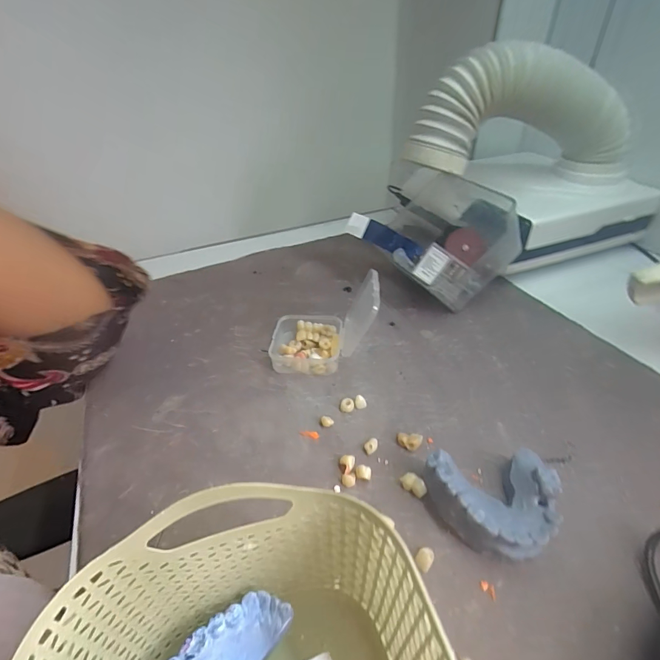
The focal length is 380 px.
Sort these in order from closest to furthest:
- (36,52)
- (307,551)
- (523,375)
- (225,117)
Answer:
(307,551) < (523,375) < (225,117) < (36,52)

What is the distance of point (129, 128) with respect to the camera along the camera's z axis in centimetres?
44.6

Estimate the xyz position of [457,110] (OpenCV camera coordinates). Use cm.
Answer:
(10.9, -18.8, 32.2)

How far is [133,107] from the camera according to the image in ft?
1.357

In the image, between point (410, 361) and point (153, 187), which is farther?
point (153, 187)

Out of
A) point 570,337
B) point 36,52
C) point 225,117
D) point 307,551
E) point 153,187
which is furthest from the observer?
point 153,187

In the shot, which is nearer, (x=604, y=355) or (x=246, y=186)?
(x=604, y=355)

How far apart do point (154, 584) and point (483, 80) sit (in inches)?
15.55

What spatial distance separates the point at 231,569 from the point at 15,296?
15.6cm

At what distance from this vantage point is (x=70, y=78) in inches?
16.45

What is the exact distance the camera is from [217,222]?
1.868 ft

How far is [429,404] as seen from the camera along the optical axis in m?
0.269

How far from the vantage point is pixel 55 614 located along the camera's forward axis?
114mm

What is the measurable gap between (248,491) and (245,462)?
0.376 ft

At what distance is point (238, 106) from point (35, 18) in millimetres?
240

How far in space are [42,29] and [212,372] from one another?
1.314 ft

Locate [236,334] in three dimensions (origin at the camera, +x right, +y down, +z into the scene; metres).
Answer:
(-0.084, 0.004, 0.338)

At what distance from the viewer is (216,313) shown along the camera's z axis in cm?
36.1

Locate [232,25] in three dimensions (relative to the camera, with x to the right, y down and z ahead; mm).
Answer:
(-58, -180, 223)

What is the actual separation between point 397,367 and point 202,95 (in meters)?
0.301

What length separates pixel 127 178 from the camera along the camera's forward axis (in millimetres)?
523

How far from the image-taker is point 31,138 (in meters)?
0.497

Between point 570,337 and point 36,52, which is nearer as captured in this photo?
point 570,337
